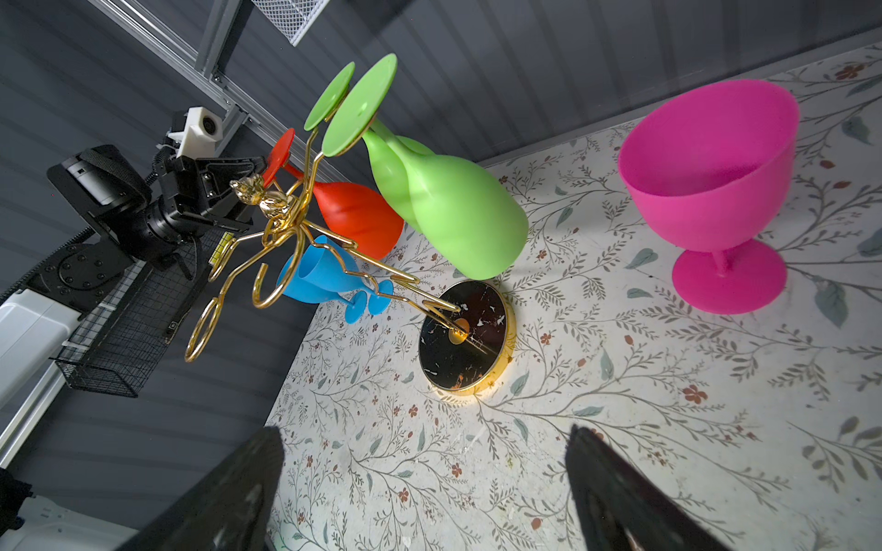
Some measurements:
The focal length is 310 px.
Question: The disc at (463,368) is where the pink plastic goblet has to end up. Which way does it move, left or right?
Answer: Left

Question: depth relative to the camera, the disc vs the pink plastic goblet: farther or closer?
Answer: Farther

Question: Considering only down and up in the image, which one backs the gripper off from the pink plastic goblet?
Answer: Down

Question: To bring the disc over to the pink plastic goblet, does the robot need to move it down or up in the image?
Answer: Up

